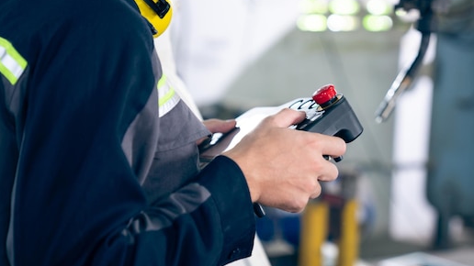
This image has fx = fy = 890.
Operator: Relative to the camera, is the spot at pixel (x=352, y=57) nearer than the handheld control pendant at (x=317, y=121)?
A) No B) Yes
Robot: A
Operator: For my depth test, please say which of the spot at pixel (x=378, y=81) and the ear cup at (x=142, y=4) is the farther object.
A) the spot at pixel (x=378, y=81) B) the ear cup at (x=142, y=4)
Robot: A
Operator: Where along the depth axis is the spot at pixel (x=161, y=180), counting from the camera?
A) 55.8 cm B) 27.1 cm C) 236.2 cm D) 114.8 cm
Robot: D
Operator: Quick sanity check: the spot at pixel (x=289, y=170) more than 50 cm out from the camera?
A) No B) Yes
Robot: B
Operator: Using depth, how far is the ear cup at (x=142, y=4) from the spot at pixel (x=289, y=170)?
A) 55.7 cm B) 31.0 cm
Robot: B
